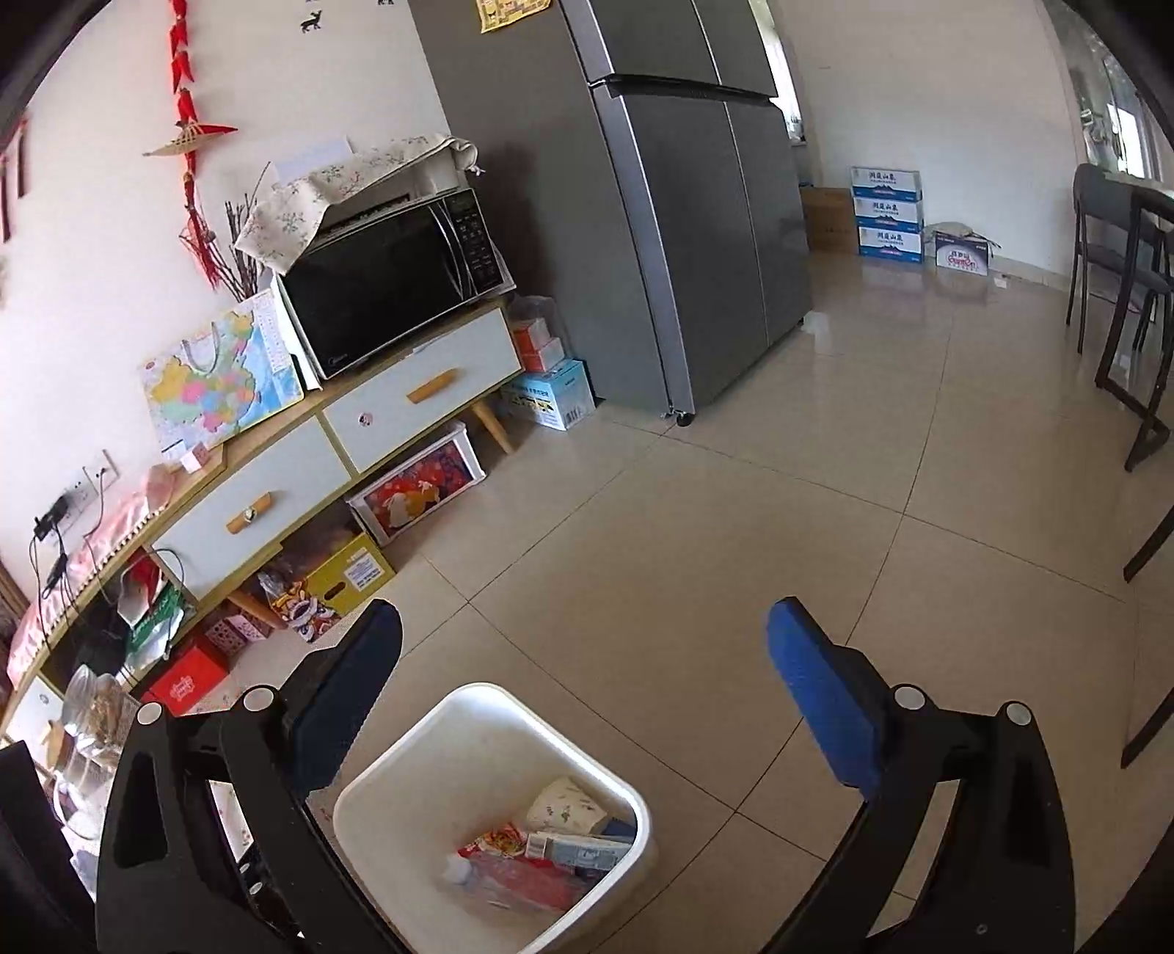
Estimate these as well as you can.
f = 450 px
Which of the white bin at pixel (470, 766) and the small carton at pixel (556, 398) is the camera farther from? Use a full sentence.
Measured from the camera, the farther of the white bin at pixel (470, 766) and the small carton at pixel (556, 398) is the small carton.

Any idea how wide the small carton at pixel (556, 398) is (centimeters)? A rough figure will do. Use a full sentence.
The estimated width of the small carton at pixel (556, 398) is 16 cm.

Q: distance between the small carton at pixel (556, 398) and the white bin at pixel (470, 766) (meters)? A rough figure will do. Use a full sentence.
The 3D distance between the small carton at pixel (556, 398) and the white bin at pixel (470, 766) comes to 0.94 m.

